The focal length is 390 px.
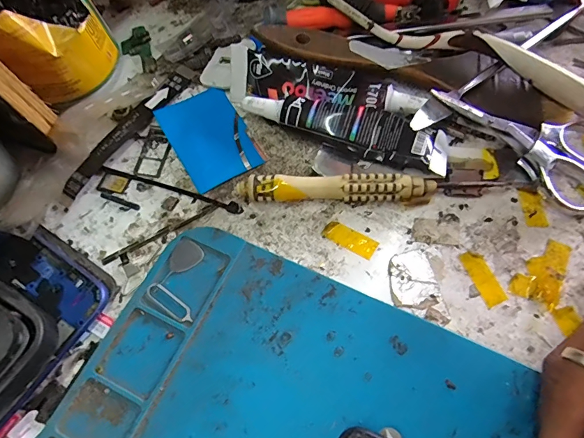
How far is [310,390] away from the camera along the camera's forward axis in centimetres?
15.7

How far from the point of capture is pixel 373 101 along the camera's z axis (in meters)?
0.197

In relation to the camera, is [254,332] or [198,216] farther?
[198,216]

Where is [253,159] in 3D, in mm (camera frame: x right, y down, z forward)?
(-20, -31, 207)

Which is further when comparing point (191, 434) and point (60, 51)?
point (60, 51)

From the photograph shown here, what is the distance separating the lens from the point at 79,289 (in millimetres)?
186

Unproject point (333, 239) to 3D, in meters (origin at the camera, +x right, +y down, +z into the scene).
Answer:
(0.020, 0.010, 0.184)

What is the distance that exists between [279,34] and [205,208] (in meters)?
0.101

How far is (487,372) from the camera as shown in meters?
0.150

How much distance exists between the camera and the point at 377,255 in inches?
7.01

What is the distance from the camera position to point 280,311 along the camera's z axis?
6.77 inches

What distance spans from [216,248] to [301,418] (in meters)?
0.082

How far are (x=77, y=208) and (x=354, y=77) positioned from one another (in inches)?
6.21

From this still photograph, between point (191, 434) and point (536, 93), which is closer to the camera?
point (191, 434)

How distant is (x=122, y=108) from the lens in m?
0.226

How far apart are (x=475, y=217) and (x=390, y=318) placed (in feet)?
0.213

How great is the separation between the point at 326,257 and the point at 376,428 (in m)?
0.073

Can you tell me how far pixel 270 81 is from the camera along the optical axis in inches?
8.32

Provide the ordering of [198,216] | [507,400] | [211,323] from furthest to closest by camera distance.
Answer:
[198,216] → [211,323] → [507,400]

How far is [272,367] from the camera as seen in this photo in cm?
16.2

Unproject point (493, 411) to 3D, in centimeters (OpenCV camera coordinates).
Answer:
(7.8, 7.5, 14.4)

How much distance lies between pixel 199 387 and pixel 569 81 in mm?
221

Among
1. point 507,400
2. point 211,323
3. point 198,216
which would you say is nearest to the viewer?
point 507,400
